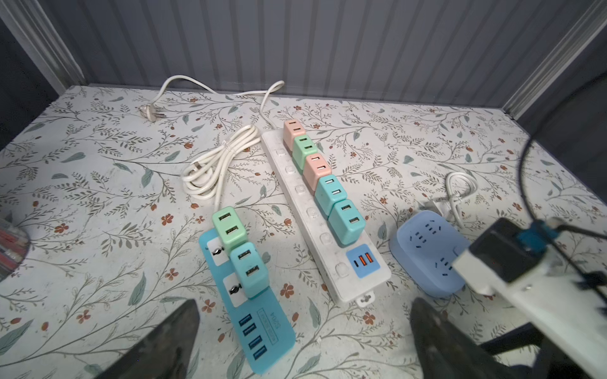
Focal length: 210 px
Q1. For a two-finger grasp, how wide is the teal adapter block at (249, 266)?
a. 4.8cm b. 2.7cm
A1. b. 2.7cm

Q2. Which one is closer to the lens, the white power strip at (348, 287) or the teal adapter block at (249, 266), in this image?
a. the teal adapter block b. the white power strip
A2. a. the teal adapter block

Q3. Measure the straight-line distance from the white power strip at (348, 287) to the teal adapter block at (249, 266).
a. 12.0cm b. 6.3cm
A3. a. 12.0cm

